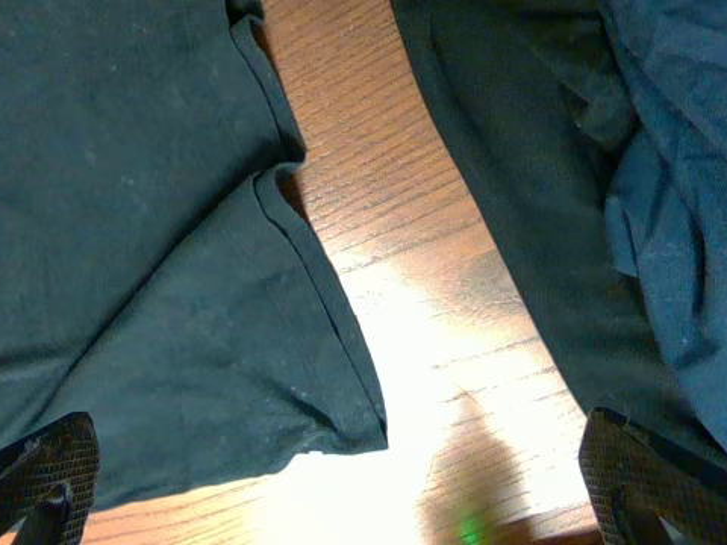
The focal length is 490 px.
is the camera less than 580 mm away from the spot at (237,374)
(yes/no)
Yes

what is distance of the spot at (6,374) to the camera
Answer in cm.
28.3 cm

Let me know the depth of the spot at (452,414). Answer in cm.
28.0 cm

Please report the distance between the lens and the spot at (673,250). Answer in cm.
20.2 cm

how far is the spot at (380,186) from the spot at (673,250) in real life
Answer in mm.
127 mm

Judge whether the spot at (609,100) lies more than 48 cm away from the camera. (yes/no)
No

